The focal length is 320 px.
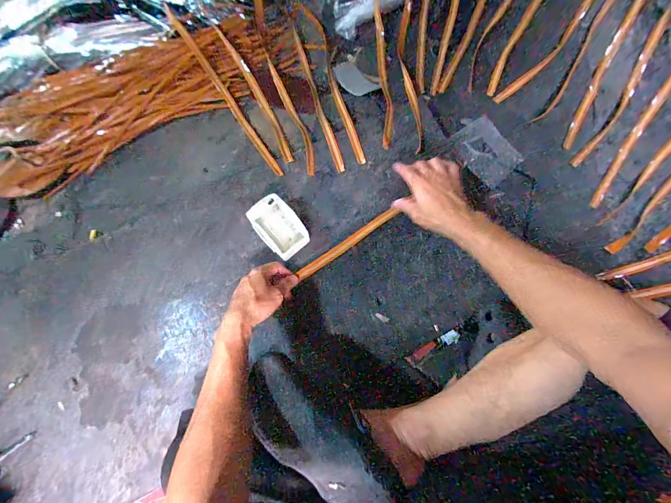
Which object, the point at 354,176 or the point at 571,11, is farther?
the point at 571,11

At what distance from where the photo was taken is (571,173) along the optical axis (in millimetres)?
640

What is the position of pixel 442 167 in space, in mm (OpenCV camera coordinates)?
(171, -134, 504)

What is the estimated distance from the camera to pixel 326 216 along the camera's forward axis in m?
0.588

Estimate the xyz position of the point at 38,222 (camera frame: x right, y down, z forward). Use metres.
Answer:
(-0.573, -0.056, 0.610)

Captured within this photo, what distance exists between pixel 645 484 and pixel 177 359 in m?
0.597

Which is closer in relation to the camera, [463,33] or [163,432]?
[163,432]

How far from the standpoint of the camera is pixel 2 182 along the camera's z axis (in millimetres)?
598

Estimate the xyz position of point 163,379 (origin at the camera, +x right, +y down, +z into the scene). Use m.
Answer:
(-0.285, 0.212, 0.525)

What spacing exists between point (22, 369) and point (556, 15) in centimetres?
125.0

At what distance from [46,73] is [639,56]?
1.247 meters

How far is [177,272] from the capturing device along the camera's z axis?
56.5 cm

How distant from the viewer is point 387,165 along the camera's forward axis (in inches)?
23.41

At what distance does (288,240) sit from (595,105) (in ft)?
2.254

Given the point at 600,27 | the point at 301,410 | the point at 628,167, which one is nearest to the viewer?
the point at 301,410

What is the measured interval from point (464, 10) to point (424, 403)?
0.782m

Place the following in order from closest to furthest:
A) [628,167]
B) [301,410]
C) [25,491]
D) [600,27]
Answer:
[301,410], [25,491], [628,167], [600,27]

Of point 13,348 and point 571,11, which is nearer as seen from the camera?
point 13,348

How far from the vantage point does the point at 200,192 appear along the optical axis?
1.995ft

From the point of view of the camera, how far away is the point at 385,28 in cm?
67.1

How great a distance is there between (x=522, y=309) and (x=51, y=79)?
988 mm

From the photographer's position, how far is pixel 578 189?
62.4cm

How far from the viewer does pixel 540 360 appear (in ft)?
1.406
